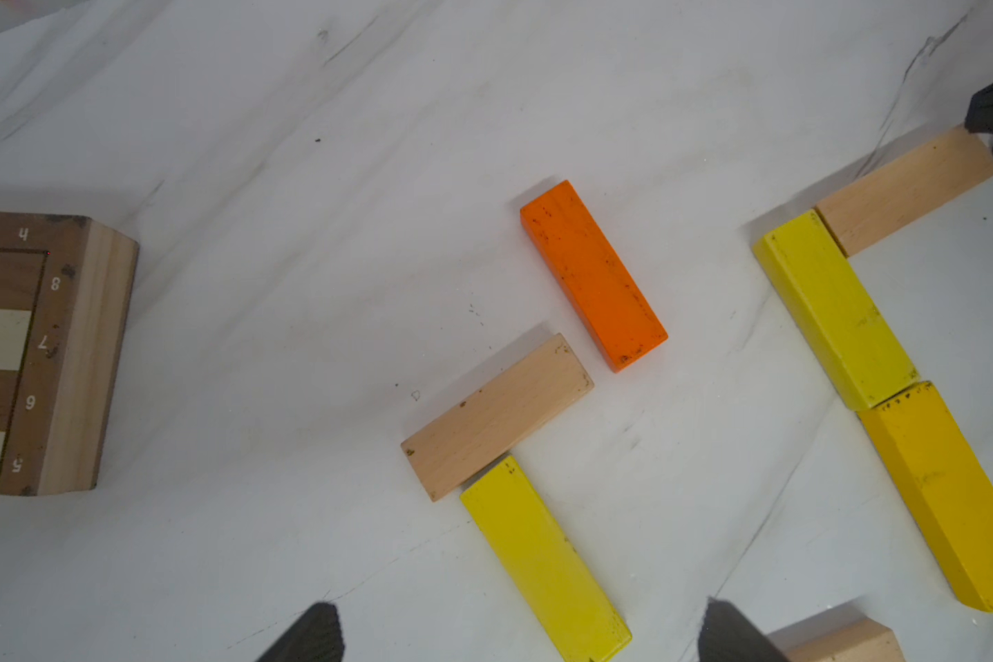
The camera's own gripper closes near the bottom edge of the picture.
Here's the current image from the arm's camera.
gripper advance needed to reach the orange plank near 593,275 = 15.4 cm
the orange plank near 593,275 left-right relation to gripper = right
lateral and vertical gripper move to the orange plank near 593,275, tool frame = right: 3.3 cm, then up: 2.5 cm
